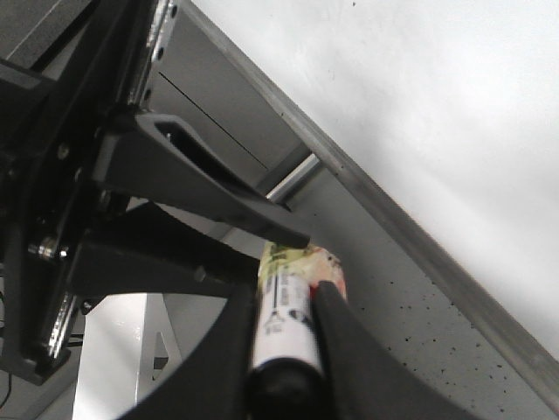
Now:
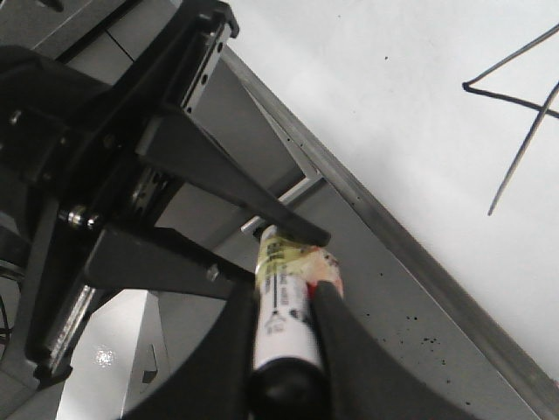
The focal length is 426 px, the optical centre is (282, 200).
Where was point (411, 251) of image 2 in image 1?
[399, 222]
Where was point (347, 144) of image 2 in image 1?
[325, 109]
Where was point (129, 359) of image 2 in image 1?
[137, 347]
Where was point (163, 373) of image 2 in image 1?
[173, 360]
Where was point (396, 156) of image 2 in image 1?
[375, 117]
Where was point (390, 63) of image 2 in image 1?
[359, 10]
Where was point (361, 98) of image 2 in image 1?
[334, 54]
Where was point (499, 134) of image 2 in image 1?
[481, 80]
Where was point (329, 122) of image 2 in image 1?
[306, 86]
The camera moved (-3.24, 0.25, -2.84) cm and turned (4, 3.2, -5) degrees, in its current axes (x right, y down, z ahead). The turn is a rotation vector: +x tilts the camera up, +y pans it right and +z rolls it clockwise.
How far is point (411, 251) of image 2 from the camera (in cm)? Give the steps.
Same point in image 1: (399, 222)
Lens distortion: small
With the camera's turn undone = (399, 222) rotated by (-4, -3.2, 5) degrees = (371, 260)
Disparity in x = 371 - 411 = -40 px
Pixels from centre = 371 - 282 = 89 px
Depth = (focal length · move right - pixels from centre · move ahead) / disparity = (426 · (-3.24) - 89 · (-2.84)) / (-40) = (-1380.24 - (-252.76)) / (-40) = -1127.48 / (-40) = 28.2 cm
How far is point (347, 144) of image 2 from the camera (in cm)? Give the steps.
Same point in image 1: (325, 109)
Lens distortion: small
With the camera's turn undone = (325, 109) rotated by (-4, -3.2, 5) degrees = (307, 143)
Disparity in x = 307 - 347 = -40 px
Pixels from centre = 307 - 282 = 25 px
Depth = (focal length · move right - pixels from centre · move ahead) / disparity = (426 · (-3.24) - 25 · (-2.84)) / (-40) = (-1380.24 - (-71)) / (-40) = -1309.24 / (-40) = 32.7 cm
